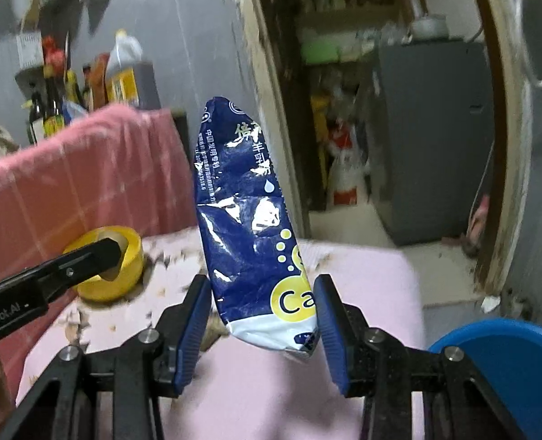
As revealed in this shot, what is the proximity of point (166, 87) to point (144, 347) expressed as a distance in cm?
76.9

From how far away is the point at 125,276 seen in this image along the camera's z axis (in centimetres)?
34.0

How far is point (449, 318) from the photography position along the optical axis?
73.9 cm

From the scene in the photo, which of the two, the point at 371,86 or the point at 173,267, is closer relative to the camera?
the point at 173,267

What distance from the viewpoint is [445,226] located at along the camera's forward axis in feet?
3.455

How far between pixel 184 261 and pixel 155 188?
250 millimetres

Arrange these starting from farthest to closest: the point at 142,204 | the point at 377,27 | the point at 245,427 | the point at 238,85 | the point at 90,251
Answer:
the point at 377,27, the point at 238,85, the point at 142,204, the point at 245,427, the point at 90,251

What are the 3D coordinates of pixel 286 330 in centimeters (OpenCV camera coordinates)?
(0.6, 4.5, 10.8)

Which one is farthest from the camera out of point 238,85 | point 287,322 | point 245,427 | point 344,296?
point 238,85

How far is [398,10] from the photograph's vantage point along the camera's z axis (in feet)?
4.331

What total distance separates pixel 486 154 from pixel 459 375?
1.204 metres

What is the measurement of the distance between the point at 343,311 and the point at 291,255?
3.9 centimetres

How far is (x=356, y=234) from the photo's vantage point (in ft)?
4.423

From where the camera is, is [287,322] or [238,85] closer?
[287,322]

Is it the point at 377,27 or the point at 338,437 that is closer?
the point at 338,437

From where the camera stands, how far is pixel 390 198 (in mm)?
1101

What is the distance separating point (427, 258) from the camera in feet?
3.405

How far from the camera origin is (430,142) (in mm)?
908

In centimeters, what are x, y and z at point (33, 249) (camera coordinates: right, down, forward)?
(-34.0, 4.4, 28.7)

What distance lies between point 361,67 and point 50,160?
4.181ft

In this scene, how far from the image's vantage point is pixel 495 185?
2.205ft

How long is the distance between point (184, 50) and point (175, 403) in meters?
0.761

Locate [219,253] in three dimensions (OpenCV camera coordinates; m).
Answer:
(-0.023, 0.015, 0.122)
